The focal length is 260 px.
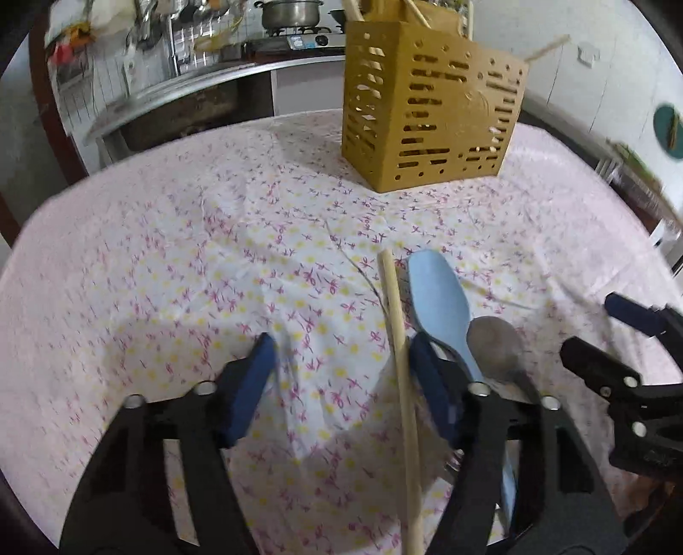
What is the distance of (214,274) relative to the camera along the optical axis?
0.142 meters

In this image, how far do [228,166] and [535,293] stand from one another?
0.268 m

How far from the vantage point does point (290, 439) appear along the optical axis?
9.4cm

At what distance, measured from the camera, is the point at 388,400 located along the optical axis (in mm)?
106

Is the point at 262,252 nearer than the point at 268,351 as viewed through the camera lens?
No

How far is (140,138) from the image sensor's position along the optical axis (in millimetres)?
573

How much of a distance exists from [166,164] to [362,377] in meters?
0.282

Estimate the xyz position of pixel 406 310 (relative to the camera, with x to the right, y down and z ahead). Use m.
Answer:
(0.034, 0.020, 0.134)

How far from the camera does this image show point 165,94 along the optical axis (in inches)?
18.80

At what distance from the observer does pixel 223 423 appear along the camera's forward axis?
0.062 metres

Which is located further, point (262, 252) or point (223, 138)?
point (223, 138)

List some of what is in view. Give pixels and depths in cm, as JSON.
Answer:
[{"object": "wooden chopstick", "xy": [399, 363], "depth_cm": 11.5}, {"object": "grey metal spoon", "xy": [495, 346], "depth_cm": 12.0}, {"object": "light blue spoon", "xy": [440, 299], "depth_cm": 13.2}, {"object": "caddy", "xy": [427, 115], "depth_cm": 15.5}, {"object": "flowered tablecloth", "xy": [192, 265], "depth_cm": 14.5}]

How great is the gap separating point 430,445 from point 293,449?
59mm

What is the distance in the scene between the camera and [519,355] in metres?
0.116

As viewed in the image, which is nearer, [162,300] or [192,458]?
[192,458]

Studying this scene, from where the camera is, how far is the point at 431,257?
143mm

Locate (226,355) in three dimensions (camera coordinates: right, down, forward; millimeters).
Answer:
(-56, 41, 115)

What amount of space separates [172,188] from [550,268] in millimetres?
322
